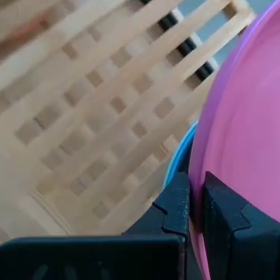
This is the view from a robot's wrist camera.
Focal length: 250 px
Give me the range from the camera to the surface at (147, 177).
Close to 214 millimeters.
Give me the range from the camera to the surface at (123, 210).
Close to 209 millimeters.
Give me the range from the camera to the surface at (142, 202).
Close to 214 millimeters.
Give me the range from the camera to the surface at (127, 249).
Close to 35 millimeters.
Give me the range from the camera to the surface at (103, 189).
Close to 205 millimeters.
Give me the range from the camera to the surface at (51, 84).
Close to 198 millimeters.
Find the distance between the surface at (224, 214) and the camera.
Depth: 66 millimeters.
